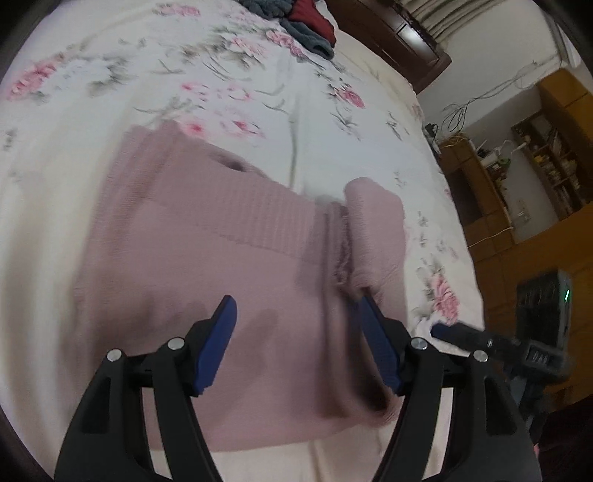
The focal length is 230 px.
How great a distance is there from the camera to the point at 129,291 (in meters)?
0.126

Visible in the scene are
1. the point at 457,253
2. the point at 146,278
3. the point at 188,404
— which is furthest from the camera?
the point at 457,253

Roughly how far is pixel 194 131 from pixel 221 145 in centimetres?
3.8

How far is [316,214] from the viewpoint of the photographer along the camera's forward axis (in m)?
0.247

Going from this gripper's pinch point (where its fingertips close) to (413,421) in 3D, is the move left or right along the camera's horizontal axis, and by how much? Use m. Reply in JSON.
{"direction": "right", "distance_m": 0.032}

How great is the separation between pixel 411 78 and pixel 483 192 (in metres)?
1.050

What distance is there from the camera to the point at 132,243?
136 millimetres

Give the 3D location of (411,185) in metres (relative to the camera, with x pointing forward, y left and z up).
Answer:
(0.485, -0.272, 0.140)

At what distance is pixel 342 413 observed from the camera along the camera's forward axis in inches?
6.98

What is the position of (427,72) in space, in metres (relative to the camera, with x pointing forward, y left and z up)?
(1.068, -0.923, 1.219)

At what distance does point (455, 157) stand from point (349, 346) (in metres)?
2.177

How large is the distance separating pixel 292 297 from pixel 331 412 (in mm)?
123

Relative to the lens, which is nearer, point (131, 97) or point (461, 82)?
point (131, 97)

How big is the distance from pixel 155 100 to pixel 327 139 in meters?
0.283

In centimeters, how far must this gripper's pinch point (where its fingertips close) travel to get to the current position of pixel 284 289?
7.5

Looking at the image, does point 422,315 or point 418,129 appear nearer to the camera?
point 422,315

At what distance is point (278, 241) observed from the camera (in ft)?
0.700

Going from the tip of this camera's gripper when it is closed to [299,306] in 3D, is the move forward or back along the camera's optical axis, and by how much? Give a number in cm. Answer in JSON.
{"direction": "forward", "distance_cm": 7.5}

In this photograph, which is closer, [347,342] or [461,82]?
[347,342]

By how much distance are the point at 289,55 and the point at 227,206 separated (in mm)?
501

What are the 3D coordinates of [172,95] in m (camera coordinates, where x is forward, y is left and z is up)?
(0.205, 0.156, 0.183)

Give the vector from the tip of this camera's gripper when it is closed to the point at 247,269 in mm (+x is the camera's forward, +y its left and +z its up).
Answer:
(61, 43, 13)

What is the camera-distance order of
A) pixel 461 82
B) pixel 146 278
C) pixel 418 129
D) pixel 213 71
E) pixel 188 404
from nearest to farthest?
pixel 188 404, pixel 146 278, pixel 213 71, pixel 418 129, pixel 461 82

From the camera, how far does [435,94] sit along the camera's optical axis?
1306 mm

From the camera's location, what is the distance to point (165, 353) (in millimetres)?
67

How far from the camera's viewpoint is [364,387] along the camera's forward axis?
16.6cm

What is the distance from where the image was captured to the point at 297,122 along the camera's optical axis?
337 mm
